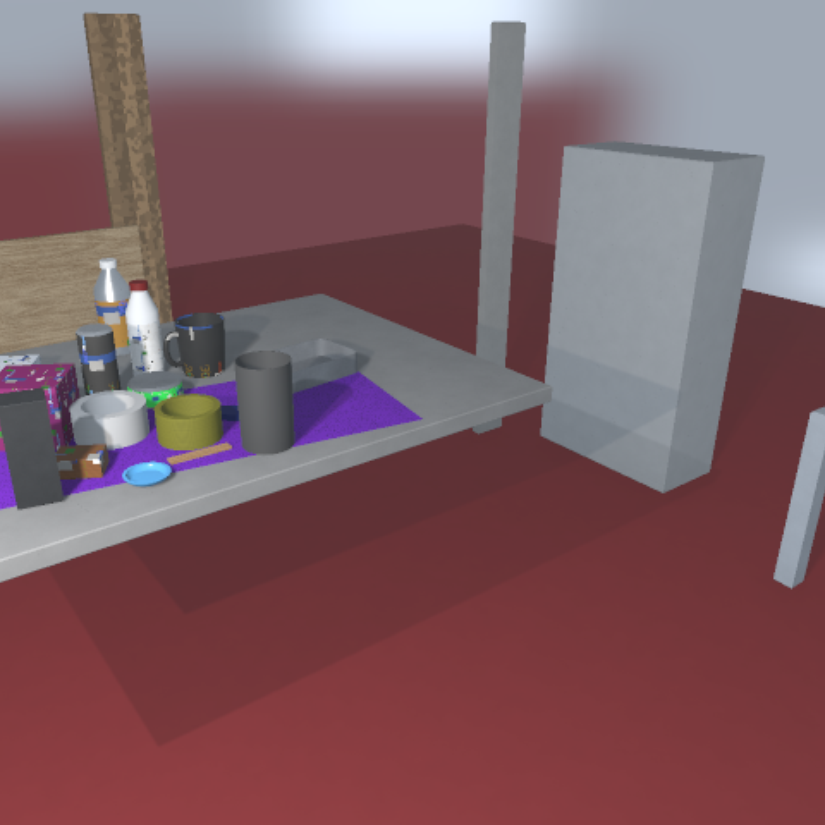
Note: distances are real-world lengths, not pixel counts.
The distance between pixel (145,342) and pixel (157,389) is 14 centimetres.
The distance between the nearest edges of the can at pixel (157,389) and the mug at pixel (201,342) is 5 centimetres.
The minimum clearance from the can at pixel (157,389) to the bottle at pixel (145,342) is 5 centimetres.
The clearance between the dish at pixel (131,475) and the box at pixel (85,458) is 3 centimetres.
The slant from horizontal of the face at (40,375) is 0 deg.
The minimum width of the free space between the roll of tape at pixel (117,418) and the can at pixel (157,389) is 4 centimetres.
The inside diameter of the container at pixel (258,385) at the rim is 8 centimetres.
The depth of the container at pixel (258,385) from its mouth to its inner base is 12 centimetres.
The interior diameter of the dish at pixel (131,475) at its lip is 5 centimetres.
